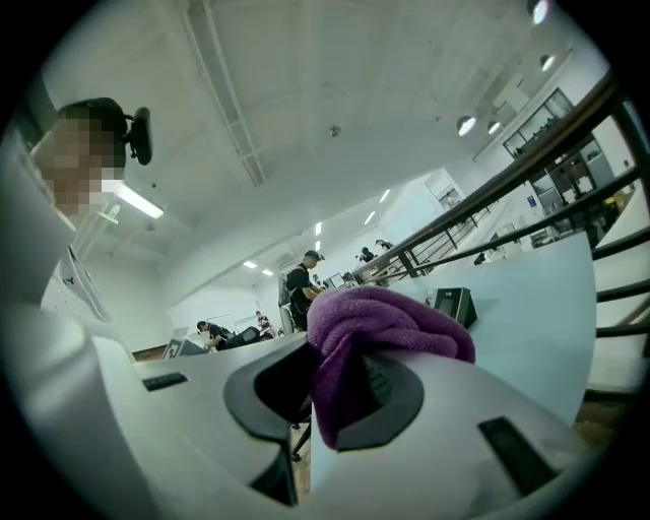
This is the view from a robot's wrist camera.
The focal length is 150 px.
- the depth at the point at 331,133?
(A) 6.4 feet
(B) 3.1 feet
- (A) 6.4 feet
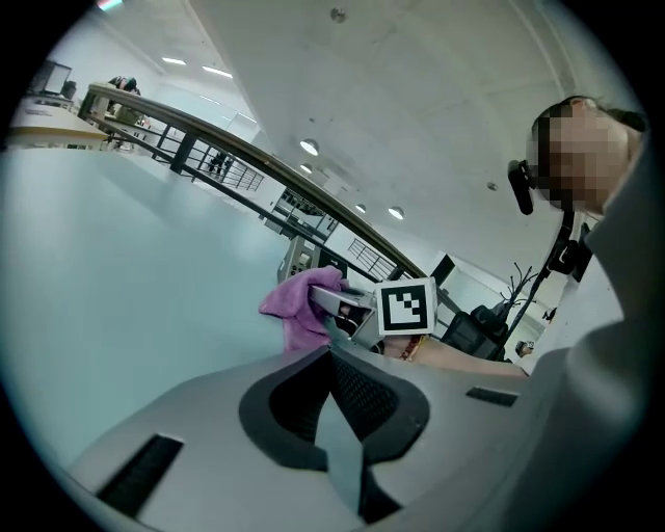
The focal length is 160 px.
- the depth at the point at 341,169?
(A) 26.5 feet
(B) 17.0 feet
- (B) 17.0 feet
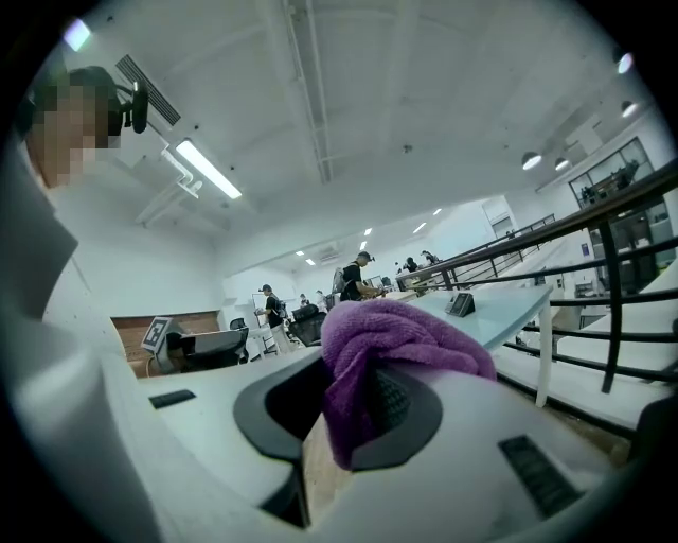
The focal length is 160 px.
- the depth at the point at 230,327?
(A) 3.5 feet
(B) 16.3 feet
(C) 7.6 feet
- (C) 7.6 feet
